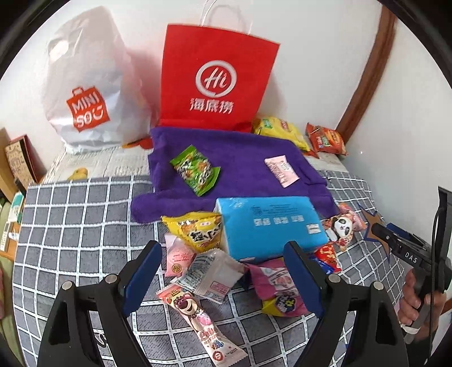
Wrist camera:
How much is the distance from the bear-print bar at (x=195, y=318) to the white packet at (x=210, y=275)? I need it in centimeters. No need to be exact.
6 cm.
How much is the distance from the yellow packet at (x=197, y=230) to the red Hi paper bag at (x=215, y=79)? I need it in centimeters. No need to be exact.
30 cm.
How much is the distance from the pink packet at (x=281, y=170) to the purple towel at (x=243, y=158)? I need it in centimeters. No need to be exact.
9 cm.
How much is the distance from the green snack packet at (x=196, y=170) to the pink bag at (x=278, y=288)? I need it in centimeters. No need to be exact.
20 cm.
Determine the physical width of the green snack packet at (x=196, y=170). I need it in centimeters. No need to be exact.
5 cm.
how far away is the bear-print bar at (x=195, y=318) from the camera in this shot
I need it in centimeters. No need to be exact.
15 cm.
